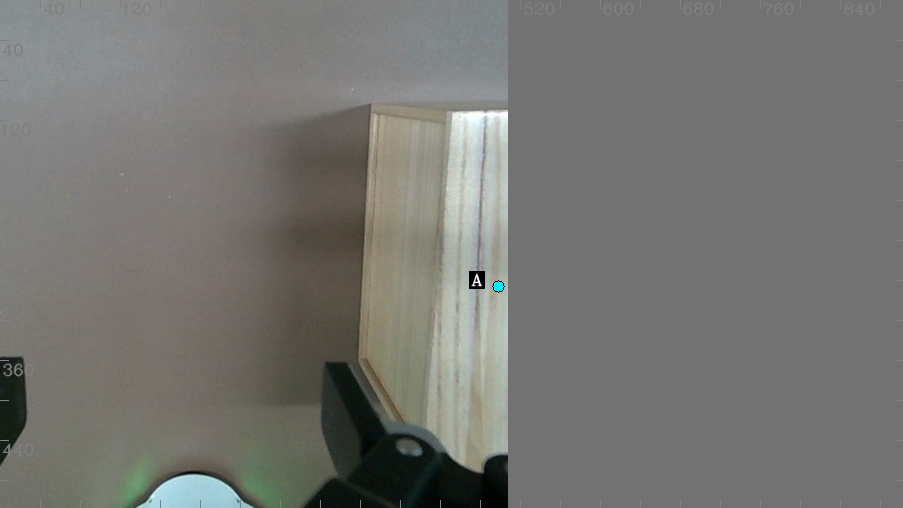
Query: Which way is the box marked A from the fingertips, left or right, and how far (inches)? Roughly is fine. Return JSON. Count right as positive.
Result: {"right_in": 10}
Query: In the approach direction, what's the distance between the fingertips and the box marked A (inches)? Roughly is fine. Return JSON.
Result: {"answer_in": 11}
